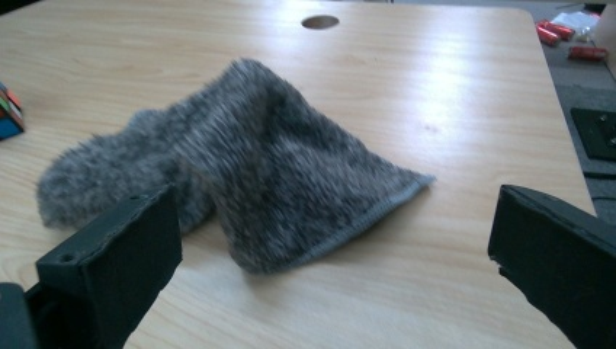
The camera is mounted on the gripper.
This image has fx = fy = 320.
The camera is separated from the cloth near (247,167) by 15.3 centimeters.
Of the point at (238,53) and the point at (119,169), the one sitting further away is the point at (238,53).
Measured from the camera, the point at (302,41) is 37.6 centimeters away.
